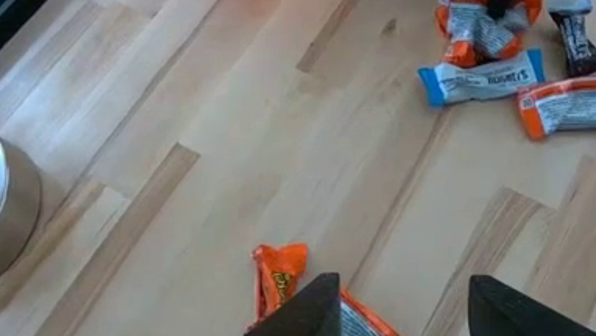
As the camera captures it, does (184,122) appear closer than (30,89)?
Yes

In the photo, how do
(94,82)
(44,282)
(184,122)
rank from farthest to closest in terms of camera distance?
(94,82) → (184,122) → (44,282)

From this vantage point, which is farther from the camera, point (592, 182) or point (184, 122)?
point (184, 122)

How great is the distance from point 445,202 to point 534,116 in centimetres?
8.8

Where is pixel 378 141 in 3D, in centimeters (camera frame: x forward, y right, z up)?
(36.1, 5.8, 1.9)

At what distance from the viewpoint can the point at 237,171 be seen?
0.369 m

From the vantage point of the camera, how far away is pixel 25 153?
0.398 meters

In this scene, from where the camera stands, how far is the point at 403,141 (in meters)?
0.358

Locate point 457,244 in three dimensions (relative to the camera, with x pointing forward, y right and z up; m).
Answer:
(0.319, 0.105, -0.050)

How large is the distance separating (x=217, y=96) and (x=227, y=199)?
0.283ft

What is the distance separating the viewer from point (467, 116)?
0.358 meters

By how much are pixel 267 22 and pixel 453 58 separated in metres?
0.154

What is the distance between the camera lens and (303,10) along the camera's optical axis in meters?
0.424

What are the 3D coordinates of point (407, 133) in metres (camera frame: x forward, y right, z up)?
(0.359, 0.080, 0.024)

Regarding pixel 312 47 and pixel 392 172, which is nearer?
pixel 392 172

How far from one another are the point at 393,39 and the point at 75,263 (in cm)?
28.2

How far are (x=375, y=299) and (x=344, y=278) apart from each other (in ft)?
0.079

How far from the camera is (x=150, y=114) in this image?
402 millimetres

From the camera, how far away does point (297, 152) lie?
0.368m

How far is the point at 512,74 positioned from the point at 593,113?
0.204 feet

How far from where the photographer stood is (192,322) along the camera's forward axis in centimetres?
32.7

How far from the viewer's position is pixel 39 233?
0.373 meters

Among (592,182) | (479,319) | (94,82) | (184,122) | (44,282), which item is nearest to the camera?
(479,319)
